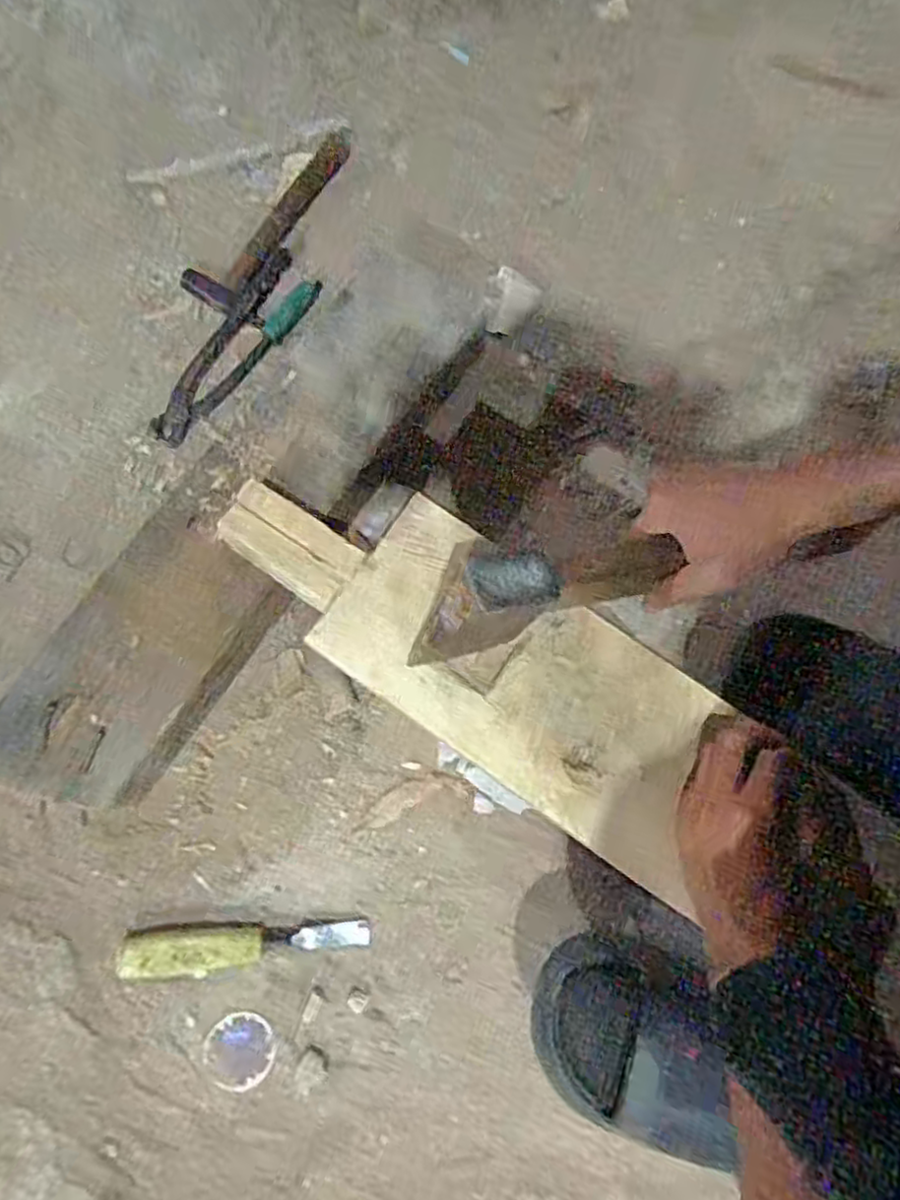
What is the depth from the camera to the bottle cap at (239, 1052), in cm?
54.2
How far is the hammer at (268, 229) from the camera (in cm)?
69.7
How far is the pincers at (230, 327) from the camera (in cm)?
66.4
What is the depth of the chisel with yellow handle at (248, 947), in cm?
54.5
